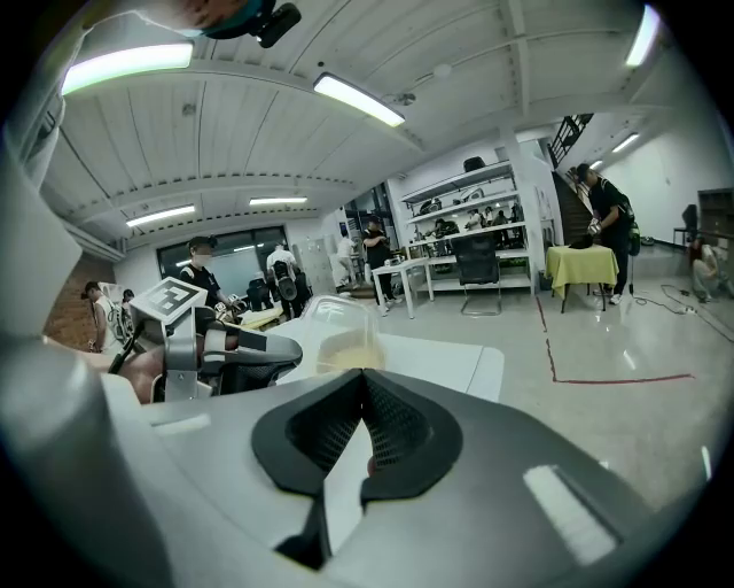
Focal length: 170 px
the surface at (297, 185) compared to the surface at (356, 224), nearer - the surface at (297, 185)
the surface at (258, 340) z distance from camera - 0.18 m
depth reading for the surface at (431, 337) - 1.82 m
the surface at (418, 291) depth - 3.46 m
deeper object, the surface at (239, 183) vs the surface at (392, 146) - the surface at (392, 146)
